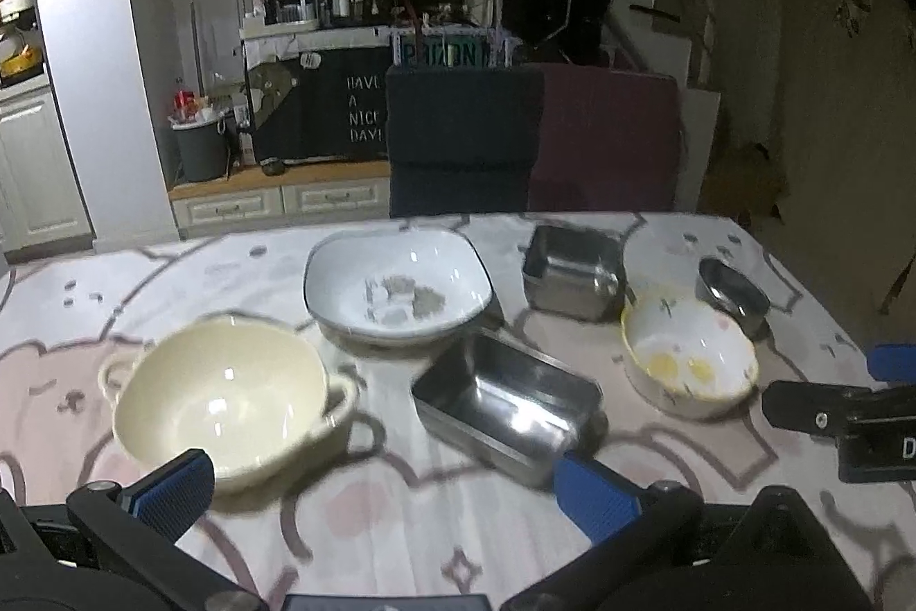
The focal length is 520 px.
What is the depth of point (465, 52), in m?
1.862
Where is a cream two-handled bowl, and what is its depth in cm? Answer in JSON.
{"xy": [226, 403], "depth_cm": 45.8}
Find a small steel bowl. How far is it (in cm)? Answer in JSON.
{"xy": [732, 292], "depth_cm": 52.9}
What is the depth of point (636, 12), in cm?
168.0
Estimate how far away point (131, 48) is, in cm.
165.2
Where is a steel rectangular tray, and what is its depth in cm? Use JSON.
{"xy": [507, 403], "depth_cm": 44.8}
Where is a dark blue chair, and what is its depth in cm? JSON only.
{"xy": [459, 139], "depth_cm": 122.4}
